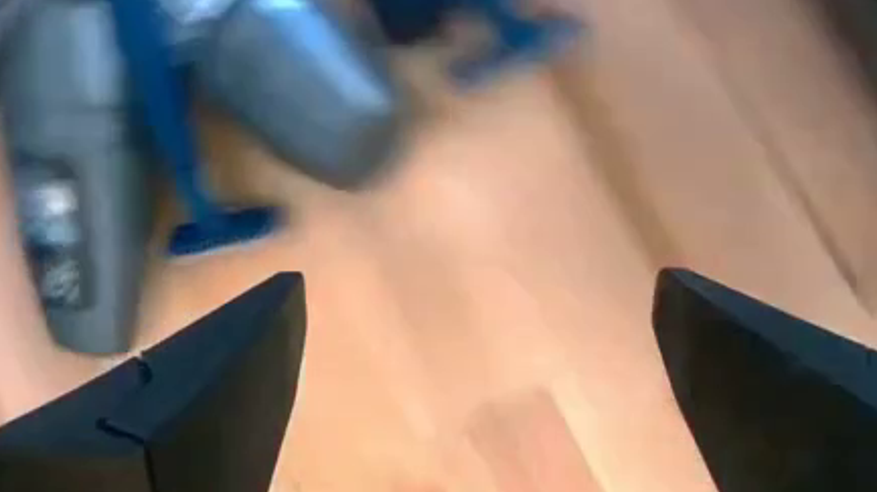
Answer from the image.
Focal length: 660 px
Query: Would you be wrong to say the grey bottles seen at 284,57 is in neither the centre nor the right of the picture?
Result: no
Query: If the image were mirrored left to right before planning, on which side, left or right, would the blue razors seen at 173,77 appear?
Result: right
